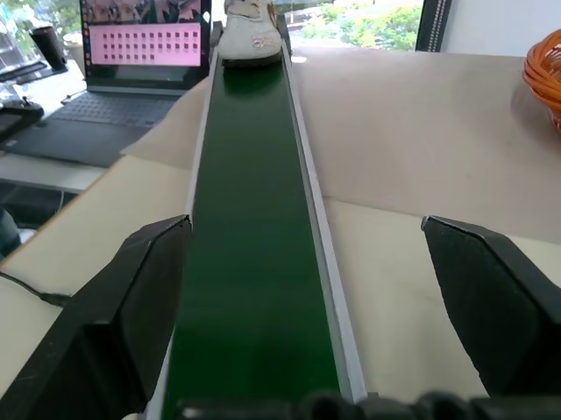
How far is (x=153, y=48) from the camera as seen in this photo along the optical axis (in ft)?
2.334

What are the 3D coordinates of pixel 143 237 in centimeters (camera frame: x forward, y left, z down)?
(7.9, 3.1, 0.6)

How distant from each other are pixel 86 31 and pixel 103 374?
0.873 m

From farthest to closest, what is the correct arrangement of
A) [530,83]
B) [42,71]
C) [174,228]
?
[42,71] > [530,83] > [174,228]

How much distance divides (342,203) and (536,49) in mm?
286

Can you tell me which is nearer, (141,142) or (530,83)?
(530,83)

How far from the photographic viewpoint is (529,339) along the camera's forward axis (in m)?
0.063

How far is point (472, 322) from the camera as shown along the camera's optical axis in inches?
3.11

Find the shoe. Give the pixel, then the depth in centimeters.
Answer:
(252,32), 40.4 centimeters

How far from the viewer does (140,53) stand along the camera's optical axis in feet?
2.373

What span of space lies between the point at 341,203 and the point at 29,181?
0.509m

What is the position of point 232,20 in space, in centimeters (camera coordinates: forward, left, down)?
(41.1, 5.4, -22.7)

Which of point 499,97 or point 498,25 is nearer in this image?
point 499,97

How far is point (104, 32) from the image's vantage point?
723 mm

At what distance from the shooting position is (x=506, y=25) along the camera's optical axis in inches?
25.80

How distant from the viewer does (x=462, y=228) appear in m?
0.085

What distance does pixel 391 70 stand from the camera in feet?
1.632

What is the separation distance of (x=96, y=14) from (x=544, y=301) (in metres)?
0.885
